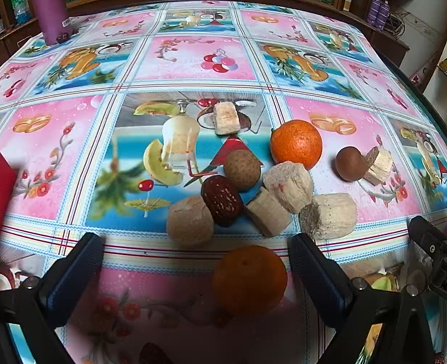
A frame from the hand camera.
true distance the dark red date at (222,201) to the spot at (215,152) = 4.6 cm
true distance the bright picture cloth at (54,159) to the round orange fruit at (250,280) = 15.4 cm
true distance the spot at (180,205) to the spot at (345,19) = 145.6 cm
